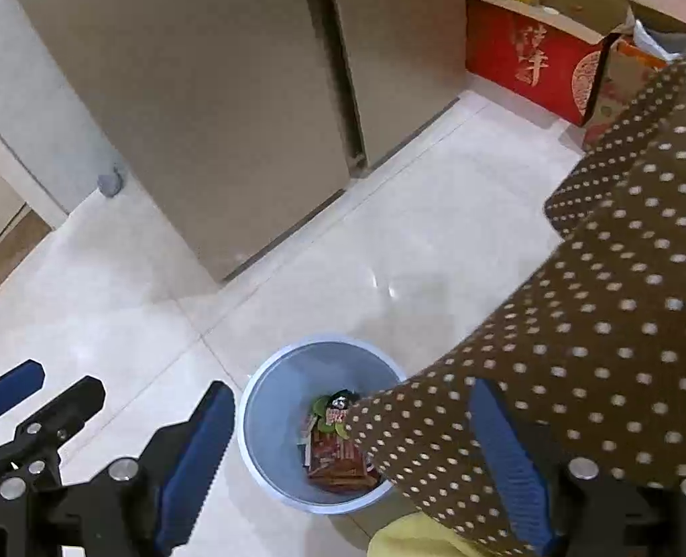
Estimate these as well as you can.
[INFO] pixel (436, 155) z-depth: 106.5 centimeters.
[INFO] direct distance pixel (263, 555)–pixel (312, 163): 83.5 centimeters.
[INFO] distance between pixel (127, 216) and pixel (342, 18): 89.1 centimeters.
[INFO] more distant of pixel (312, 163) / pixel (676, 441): Pixel (312, 163).
